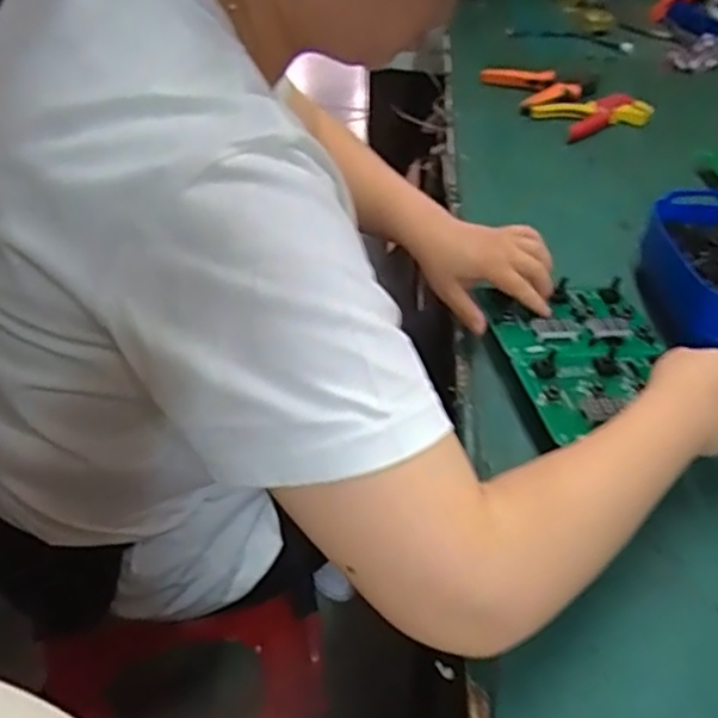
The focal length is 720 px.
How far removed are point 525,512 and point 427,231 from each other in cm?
34.9

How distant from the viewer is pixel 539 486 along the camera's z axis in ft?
1.334

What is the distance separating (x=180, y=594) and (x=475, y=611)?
32.2 cm

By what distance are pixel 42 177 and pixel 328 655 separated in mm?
892

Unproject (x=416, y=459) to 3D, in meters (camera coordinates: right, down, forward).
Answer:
(0.030, 0.051, 0.368)

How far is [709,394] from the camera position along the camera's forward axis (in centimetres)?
49.5

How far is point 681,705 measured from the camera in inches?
17.87

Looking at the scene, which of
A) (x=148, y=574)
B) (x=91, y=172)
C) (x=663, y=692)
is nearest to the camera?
(x=91, y=172)

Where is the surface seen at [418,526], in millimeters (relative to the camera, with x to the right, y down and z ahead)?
(30, 85, 366)

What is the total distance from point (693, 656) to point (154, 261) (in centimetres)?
42.5

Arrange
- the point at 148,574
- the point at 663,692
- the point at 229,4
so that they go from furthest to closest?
the point at 148,574
the point at 663,692
the point at 229,4

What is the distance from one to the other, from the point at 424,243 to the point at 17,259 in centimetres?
38.0

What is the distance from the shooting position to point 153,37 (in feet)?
1.201

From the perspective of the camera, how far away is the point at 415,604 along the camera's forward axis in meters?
0.377

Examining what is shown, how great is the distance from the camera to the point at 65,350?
41.9cm

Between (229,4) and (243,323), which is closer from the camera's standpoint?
(243,323)

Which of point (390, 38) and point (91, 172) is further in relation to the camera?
point (390, 38)

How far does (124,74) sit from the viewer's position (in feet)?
1.164

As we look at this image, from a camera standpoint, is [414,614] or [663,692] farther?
[663,692]

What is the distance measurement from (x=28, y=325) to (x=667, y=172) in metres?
0.826

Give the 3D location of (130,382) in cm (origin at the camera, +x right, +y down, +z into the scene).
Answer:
(-14.0, 1.4, 44.2)

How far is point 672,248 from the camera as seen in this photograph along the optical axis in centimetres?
72.6

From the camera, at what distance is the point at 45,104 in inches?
14.20
